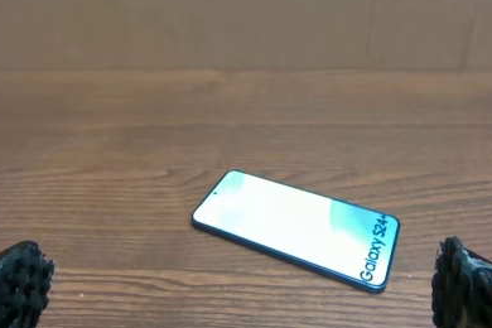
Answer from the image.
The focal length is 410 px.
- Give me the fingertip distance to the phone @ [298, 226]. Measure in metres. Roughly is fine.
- 0.24 metres
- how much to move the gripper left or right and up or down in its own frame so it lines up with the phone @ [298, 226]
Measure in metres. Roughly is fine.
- right: 0.04 metres, down: 0.15 metres
